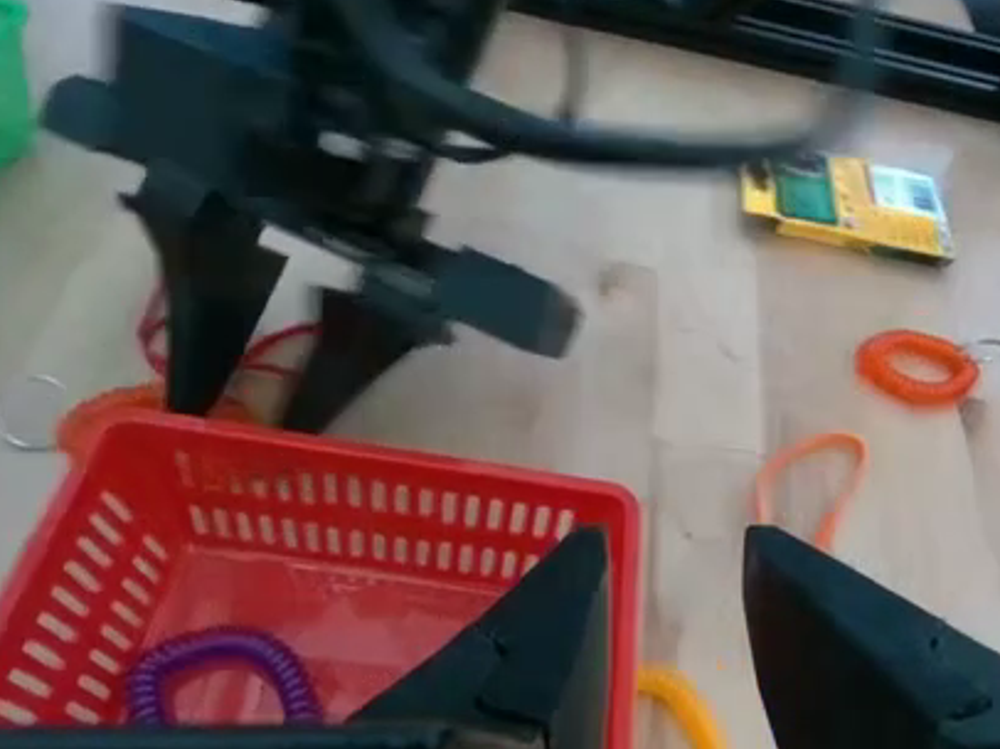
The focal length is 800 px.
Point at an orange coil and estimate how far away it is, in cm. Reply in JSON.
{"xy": [929, 392], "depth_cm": 35.1}
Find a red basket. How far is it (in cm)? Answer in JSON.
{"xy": [338, 543], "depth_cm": 25.0}
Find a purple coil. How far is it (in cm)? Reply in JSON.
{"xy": [213, 646], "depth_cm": 23.0}
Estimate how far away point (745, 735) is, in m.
0.252
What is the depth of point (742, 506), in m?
0.304
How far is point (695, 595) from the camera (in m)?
0.278
